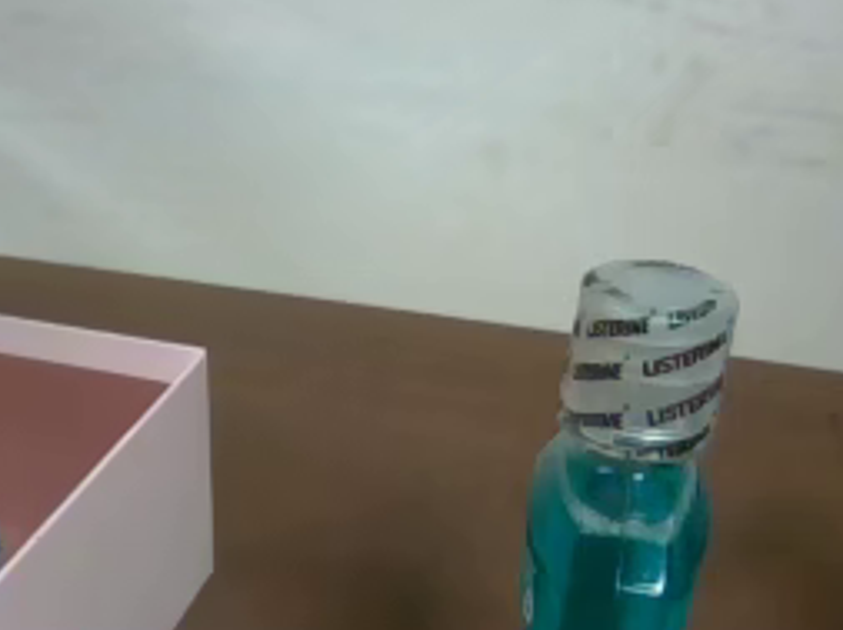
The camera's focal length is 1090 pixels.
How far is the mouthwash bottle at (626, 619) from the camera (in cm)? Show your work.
True size: about 3.4 cm
Edge pixels: (520, 603), (684, 628)
Size in the image = sqrt((684 - 520)^2 + (628 - 603)^2) = 166 px
Depth = focal length * true size / size in the image = 1090 * 3.4 / 166 = 22.3 cm
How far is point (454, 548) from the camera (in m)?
0.44
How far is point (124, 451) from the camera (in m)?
0.31
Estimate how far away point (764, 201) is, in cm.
57.1
